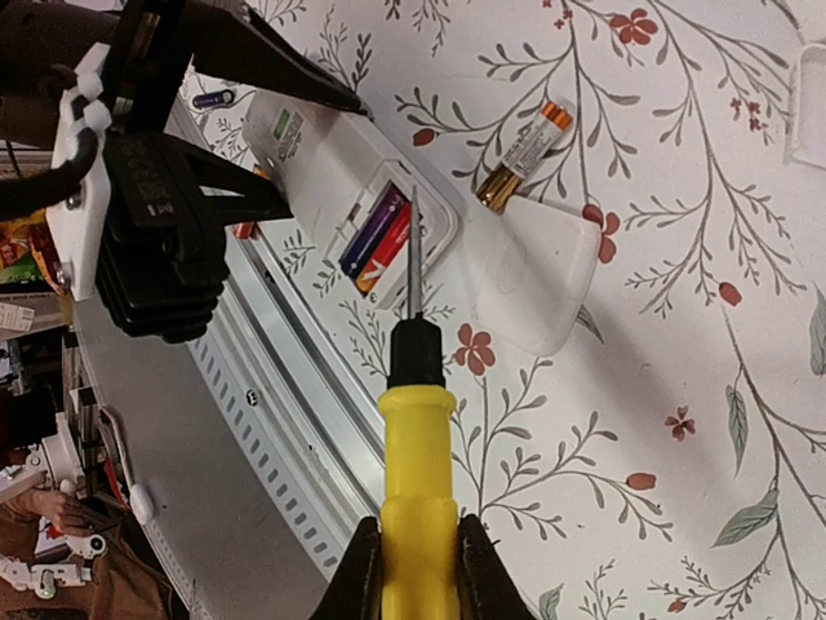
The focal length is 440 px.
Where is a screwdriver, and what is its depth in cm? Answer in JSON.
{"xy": [420, 513], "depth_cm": 8.3}
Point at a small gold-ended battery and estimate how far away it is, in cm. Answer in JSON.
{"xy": [520, 162], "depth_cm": 13.7}
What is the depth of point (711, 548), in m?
0.117
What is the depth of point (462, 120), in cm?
15.7
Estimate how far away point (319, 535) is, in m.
0.237
